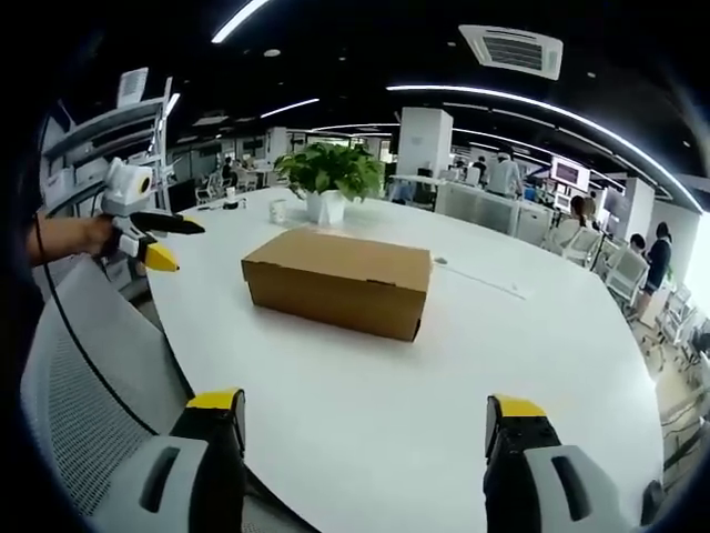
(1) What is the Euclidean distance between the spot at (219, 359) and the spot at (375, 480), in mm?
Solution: 258 mm
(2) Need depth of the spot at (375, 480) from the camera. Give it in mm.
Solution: 168 mm
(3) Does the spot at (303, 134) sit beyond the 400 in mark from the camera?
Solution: No
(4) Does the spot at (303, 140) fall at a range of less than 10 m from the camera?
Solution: Yes
